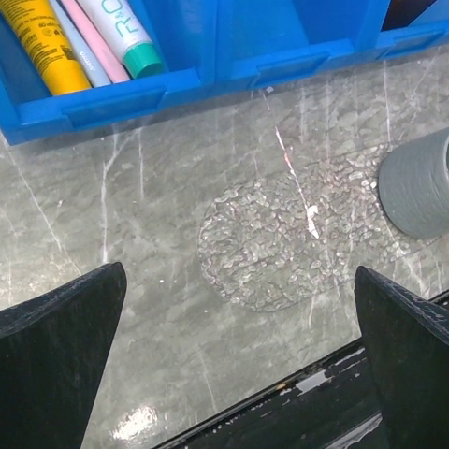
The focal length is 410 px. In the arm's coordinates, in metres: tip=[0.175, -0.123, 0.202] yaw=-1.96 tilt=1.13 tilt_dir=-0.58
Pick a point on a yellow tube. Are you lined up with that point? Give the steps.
Yellow tube: at (33, 22)
Going straight down, the gripper lands at: (158, 293)
Offset right in the image ≈ -0.107 m
Offset up in the image ≈ 0.193 m
Image right, in the arm's axes = (cos(yaw), sin(yaw)) = (cos(-1.96), sin(-1.96)) = (-0.379, -0.925)
Image up, in the arm's axes = (-sin(yaw), cos(yaw)) = (0.925, -0.379)
Move = offset right × image right + offset up × image up = -0.107 × (-0.379, -0.925) + 0.193 × (0.925, -0.379) = (0.219, 0.026) m
Goal = tip + move = (0.175, -0.123) + (0.219, 0.026) = (0.394, -0.097) m
Length of the move = √(0.219² + 0.026²) = 0.221 m
Lined up (within 0.02 m)? 0.221 ≥ 0.02, so no
